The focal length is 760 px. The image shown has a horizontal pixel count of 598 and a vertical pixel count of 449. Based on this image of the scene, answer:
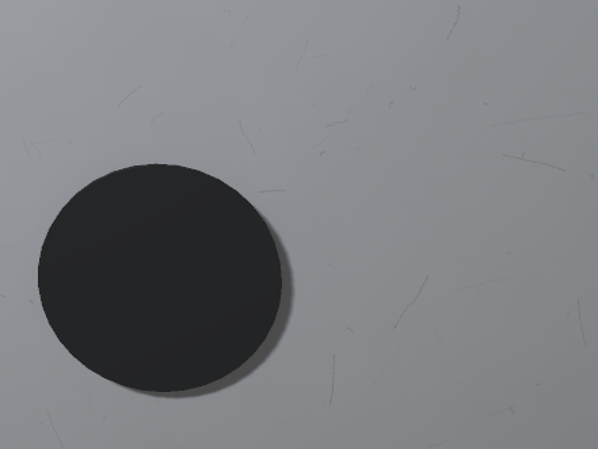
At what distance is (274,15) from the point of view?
0.281 metres

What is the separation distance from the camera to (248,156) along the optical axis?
0.973 ft

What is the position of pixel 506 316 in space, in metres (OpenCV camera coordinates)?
(0.085, 0.039, 0.330)

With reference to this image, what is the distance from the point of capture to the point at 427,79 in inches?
11.58

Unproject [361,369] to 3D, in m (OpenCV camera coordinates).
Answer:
(0.026, 0.062, 0.332)

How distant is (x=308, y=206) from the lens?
306mm

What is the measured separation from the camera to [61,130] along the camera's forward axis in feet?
0.938

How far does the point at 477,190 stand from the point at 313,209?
65 mm

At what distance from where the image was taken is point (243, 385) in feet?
1.079

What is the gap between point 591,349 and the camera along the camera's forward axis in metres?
0.338

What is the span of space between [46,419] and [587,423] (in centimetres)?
23.8

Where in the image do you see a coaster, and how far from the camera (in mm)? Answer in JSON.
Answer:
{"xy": [160, 278], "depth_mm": 305}

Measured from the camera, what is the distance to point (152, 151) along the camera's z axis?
29.2 cm
